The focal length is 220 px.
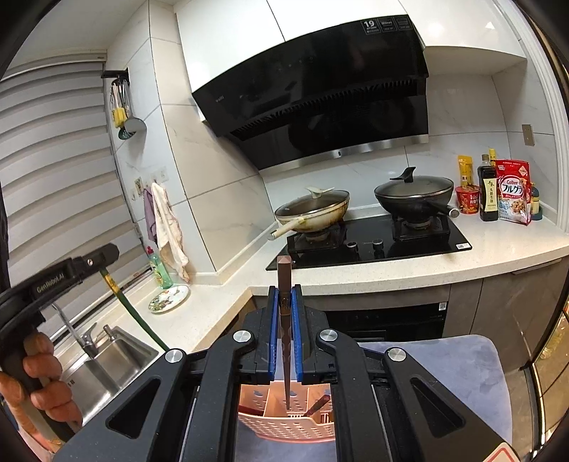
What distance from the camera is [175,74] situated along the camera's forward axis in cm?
66.7

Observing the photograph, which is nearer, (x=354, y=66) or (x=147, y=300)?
(x=354, y=66)

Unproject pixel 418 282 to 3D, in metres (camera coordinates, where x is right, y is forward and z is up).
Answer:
(0.376, 0.536, -0.123)

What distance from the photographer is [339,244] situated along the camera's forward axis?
2.842 ft

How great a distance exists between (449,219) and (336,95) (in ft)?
2.224

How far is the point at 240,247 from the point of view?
0.997 m

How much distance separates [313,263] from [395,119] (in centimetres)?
70.8

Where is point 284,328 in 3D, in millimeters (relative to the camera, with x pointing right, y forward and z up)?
(-1, 122, -52)

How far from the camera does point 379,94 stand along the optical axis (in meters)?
0.674

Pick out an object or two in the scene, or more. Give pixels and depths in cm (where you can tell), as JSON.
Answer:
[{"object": "brown chopstick", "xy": [285, 320], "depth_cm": 12.1}, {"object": "grey mat", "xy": [462, 373]}]

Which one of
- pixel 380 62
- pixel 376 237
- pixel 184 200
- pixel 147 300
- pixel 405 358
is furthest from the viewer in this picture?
pixel 147 300

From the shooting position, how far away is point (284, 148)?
101.0 cm

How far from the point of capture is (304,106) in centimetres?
77.3

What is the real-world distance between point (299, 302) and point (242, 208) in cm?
98.1

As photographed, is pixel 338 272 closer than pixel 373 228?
Yes

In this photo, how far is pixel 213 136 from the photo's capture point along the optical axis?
2.942 feet

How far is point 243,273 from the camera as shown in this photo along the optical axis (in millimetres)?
889

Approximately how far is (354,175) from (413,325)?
30.00 inches
